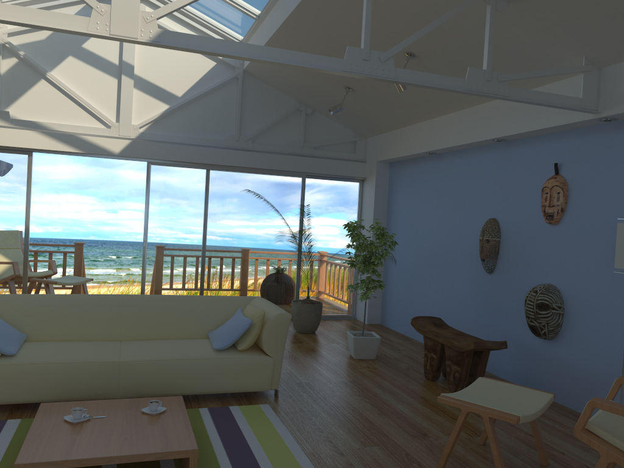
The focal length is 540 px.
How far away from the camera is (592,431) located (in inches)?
99.5

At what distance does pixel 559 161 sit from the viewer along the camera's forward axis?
4.44m

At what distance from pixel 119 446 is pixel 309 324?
12.8ft

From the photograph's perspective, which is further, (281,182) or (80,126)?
(281,182)

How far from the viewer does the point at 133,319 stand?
4.30m

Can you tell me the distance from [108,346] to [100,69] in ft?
12.8

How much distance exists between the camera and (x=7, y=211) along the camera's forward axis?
623cm

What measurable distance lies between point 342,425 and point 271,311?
1.03 m

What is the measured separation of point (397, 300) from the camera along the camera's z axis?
22.8ft

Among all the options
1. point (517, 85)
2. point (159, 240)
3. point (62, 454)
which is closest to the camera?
point (62, 454)

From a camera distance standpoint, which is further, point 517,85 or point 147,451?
point 517,85

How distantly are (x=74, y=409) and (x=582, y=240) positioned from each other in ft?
12.2

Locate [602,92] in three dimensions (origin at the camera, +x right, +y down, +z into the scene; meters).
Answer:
(2.06, -1.00, 3.83)

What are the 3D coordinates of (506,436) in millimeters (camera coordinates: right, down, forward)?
(1285, 1338, 3579)

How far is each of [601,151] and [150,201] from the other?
4.94 m

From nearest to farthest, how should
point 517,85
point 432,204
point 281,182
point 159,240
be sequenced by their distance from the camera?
1. point 517,85
2. point 432,204
3. point 159,240
4. point 281,182

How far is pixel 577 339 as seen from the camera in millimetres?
4183

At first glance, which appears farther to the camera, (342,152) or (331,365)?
(342,152)

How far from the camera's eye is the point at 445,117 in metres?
5.73

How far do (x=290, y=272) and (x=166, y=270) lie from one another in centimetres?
162

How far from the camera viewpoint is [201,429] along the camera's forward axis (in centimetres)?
337

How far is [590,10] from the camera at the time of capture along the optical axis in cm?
333

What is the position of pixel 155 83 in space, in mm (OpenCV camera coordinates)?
(-1933, -1857, 6681)
